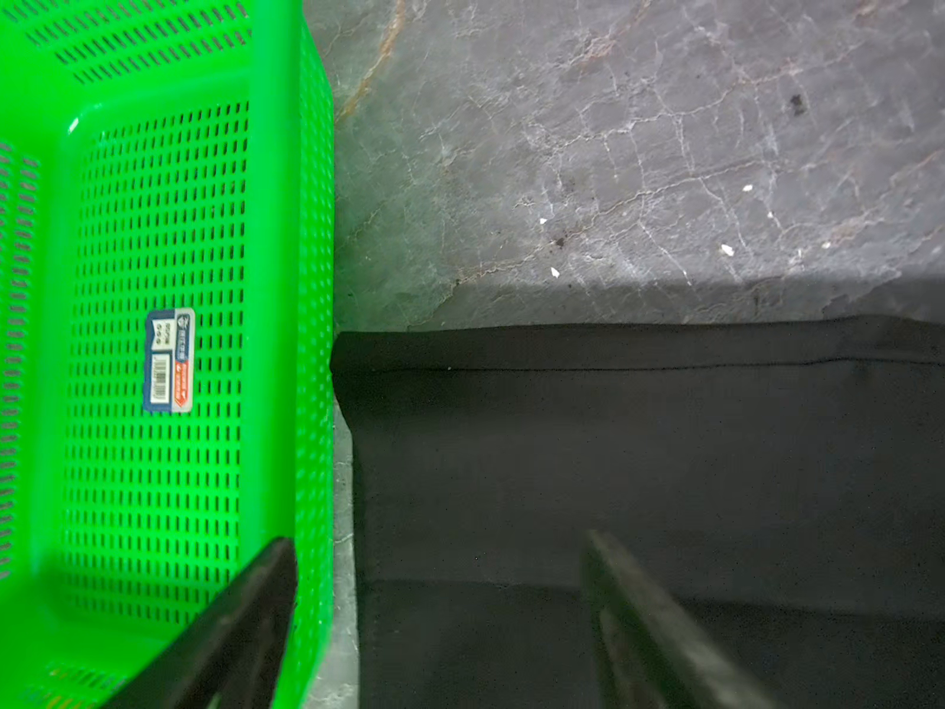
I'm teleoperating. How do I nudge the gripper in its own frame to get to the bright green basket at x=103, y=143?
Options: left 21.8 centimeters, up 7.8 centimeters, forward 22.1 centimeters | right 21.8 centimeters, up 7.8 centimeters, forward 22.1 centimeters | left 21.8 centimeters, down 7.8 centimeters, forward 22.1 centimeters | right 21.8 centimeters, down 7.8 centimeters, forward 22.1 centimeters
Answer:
left 21.8 centimeters, up 7.8 centimeters, forward 22.1 centimeters
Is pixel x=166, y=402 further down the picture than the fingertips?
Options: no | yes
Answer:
no
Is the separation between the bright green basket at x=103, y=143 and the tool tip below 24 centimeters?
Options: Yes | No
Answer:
No
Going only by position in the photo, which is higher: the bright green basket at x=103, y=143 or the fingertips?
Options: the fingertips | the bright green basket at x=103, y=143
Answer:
the bright green basket at x=103, y=143
